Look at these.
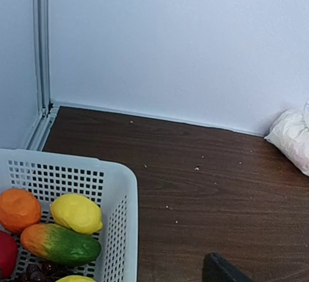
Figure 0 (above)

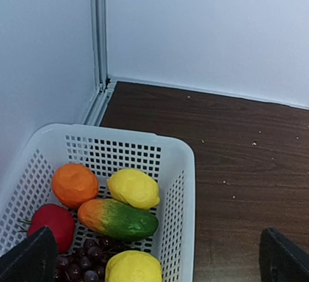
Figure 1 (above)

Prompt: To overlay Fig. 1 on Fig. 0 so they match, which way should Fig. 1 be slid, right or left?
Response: Left.

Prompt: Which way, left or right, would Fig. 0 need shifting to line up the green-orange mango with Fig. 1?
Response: Right.

